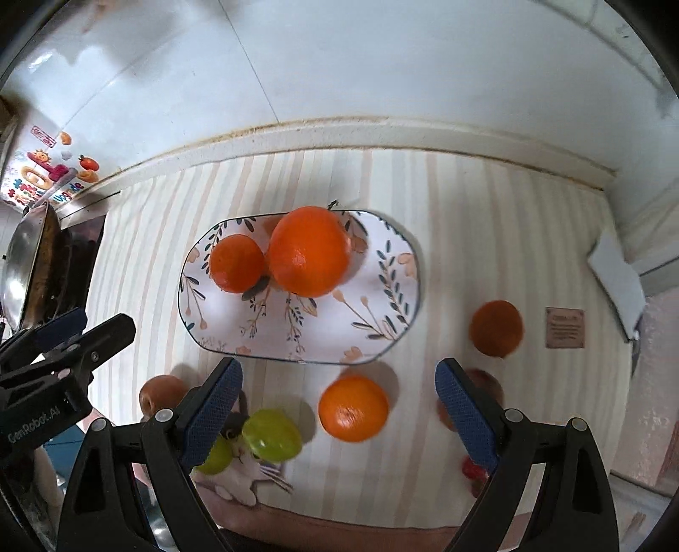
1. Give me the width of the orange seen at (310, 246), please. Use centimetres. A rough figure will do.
7 centimetres.
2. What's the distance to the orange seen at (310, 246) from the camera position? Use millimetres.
215 millimetres.
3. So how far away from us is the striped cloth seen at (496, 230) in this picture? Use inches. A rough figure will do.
10 inches.
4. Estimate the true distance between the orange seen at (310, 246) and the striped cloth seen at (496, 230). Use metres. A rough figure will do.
0.22 metres.
